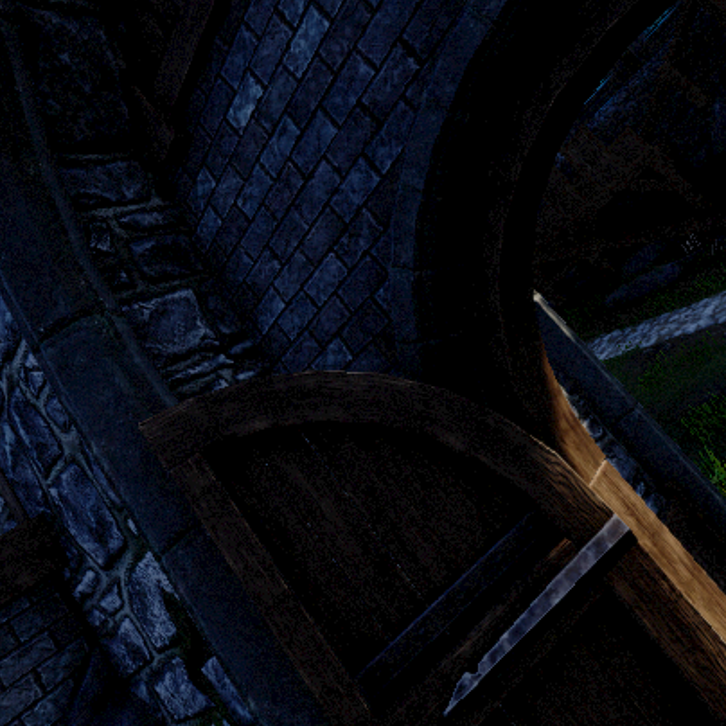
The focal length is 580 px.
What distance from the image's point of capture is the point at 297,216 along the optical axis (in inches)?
122

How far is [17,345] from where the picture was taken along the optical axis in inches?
141

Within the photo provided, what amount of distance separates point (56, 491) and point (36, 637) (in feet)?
3.83

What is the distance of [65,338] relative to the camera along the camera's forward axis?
2.78 m

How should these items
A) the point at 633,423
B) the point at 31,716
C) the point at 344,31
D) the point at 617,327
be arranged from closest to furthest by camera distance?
the point at 344,31 → the point at 31,716 → the point at 633,423 → the point at 617,327

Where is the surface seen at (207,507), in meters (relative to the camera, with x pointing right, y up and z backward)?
(-0.59, -0.53, -2.19)

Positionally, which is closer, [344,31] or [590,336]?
[344,31]

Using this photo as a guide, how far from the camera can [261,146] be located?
10.1 ft

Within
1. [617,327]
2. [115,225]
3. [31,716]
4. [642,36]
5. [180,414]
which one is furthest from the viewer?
[642,36]

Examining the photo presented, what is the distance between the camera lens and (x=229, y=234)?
3477 millimetres

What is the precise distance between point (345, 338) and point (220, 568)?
1310 mm

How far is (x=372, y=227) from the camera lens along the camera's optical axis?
2835 millimetres

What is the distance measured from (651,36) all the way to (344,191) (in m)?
24.1

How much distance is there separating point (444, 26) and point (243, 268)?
1.83 meters

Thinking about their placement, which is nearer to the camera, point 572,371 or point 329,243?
point 329,243

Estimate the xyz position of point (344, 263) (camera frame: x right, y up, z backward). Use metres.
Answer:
(-0.11, 0.54, -3.02)

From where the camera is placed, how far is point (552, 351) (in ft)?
18.2

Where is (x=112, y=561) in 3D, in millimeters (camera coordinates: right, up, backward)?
(-1600, -1242, -3712)

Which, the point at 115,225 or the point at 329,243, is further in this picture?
the point at 115,225

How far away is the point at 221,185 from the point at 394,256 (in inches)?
57.4

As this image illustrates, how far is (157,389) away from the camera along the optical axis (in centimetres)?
287

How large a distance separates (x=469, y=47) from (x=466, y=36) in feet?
0.13

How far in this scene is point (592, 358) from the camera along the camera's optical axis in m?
5.57
